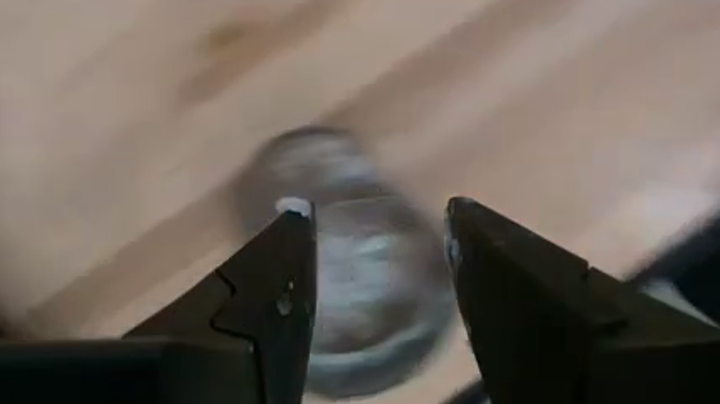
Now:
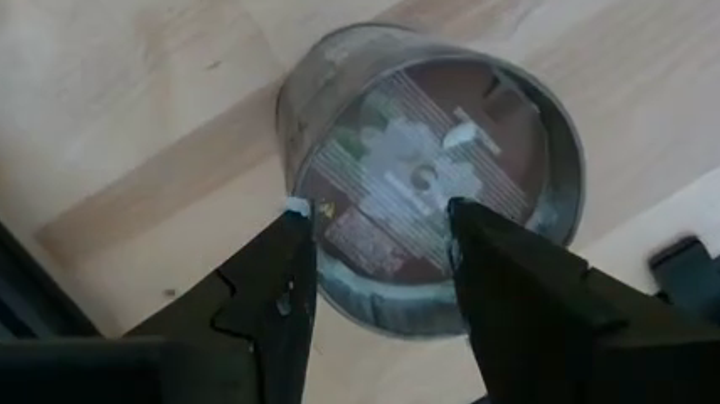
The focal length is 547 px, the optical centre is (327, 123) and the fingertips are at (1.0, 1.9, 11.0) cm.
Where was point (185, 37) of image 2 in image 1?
[151, 147]
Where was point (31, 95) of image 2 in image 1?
[18, 197]
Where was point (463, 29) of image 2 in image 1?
[385, 126]
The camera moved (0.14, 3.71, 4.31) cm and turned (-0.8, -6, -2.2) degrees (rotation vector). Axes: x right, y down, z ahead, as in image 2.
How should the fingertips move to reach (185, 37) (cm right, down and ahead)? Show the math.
Match in image 1: (151, 147)
Lens distortion: small
Without the rotation = (151, 147) rotated by (0.8, 6, 2.2) degrees = (212, 133)
Shift in y = 133 - 37 = 96 px
Pixels from centre = 133 - 123 = 10 px
Depth = (focal length · move down - pixels from centre · move ahead) / shift = (547 · 3.71 - 10 · 4.31) / 96 = (2029.37 - 43.1) / 96 = 1986.27 / 96 = 20.7 cm
Right of the camera = (x - centre x) · depth / focal length = (185 - 327) · 20.7 / 547 = -5.4 cm
Down from the camera = (y - centre y) · depth / focal length = (37 - 123) · 20.7 / 547 = -3.3 cm
Offset = (right, down, depth) - fingertips = (-5.4, -3.3, 20.7) - (1.0, 1.9, 11.0) = (-6.4, -5.2, 9.7) cm
Between the fingers? no
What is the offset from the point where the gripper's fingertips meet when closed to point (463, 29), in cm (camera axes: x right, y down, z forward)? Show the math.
Match in image 1: (385, 126)
Lens distortion: small
Without the rotation = (385, 126) rotated by (0.8, 6, 2.2) degrees = (444, 122)
Shift in y = 122 - 29 = 93 px
Pixels from centre = 122 - 123 = -1 px
Depth = (focal length · move down - pixels from centre · move ahead) / shift = (547 · 3.71 - (-1) · 4.31) / 93 = (2029.37 - (-4.31)) / 93 = 2033.68 / 93 = 21.9 cm
Right of the camera = (x - centre x) · depth / focal length = (463 - 327) · 21.9 / 547 = 5.4 cm
Down from the camera = (y - centre y) · depth / focal length = (29 - 123) · 21.9 / 547 = -3.8 cm
Offset = (right, down, depth) - fingertips = (5.4, -3.8, 21.9) - (1.0, 1.9, 11.0) = (4.4, -5.7, 10.9) cm
Between the fingers? no
